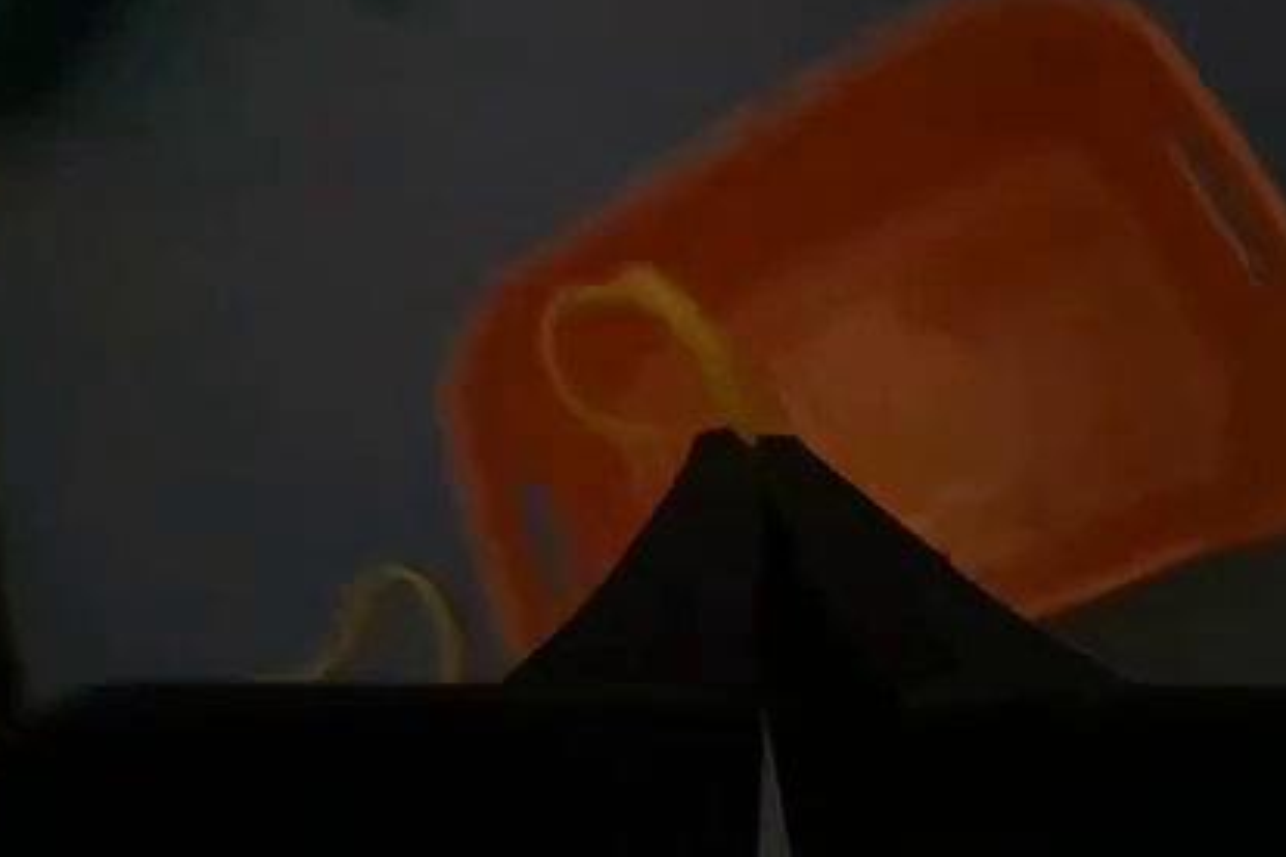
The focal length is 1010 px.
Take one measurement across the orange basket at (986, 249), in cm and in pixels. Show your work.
Actual span ≈ 15.9 cm
Edge pixels: (464, 496), (1280, 205)
Apparent span = √((1280 − 464)² + (496 − 205)²) = 866 px
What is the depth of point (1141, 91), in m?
0.179
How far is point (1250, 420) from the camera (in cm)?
19.3
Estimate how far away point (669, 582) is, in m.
0.070
